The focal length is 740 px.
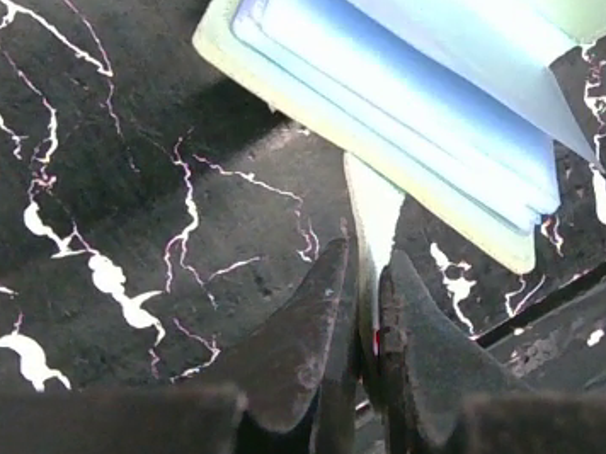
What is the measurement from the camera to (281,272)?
0.242 meters

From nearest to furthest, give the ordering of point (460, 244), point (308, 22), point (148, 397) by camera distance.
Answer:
point (148, 397) < point (308, 22) < point (460, 244)

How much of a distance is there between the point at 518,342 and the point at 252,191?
123 millimetres

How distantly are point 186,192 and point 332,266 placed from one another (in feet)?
0.352

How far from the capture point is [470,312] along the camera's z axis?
0.266 m

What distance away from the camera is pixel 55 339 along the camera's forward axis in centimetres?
23.3

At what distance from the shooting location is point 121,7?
0.202m

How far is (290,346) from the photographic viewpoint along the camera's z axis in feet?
0.302

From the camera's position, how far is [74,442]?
1.34 inches

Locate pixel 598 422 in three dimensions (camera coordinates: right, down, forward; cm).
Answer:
(1.3, 0.9, 3.2)

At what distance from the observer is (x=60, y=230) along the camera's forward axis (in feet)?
0.725

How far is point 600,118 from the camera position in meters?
0.249

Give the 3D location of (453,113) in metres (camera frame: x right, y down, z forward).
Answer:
(0.038, -0.029, 0.180)

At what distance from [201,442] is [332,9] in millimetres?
147

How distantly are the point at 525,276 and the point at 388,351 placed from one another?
19.0 centimetres

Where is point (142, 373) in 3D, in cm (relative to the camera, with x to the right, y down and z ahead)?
(-5.0, 4.6, 24.4)

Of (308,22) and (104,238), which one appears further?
(104,238)

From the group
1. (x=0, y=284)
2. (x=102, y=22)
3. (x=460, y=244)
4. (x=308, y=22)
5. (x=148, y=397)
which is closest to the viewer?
(x=148, y=397)

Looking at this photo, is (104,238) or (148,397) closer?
(148,397)

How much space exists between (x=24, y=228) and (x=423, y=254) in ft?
0.411

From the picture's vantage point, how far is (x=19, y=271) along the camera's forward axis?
0.223 m

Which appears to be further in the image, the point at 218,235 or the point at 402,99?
the point at 218,235

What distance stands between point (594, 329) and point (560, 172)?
73 millimetres
